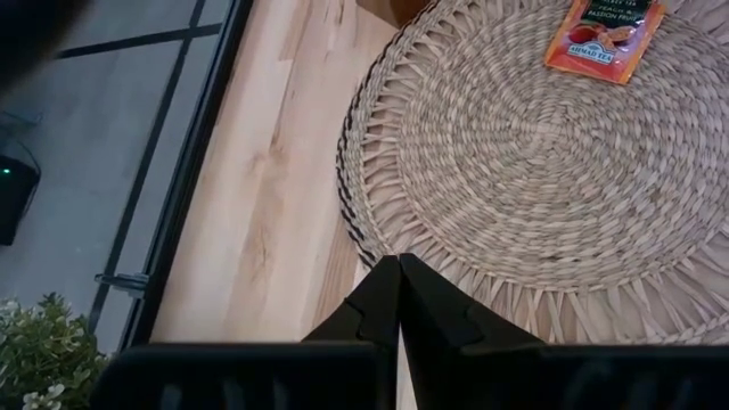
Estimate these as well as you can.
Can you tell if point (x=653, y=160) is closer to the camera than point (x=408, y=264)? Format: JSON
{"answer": false}
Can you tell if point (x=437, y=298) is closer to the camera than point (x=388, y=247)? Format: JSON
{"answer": true}
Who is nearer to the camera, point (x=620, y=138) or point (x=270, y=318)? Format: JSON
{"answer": "point (x=620, y=138)"}
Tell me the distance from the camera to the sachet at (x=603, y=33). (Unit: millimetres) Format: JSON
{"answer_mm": 296}
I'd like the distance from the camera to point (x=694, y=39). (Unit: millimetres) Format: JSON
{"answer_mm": 274}
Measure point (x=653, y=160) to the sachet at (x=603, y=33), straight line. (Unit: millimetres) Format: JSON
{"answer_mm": 114}
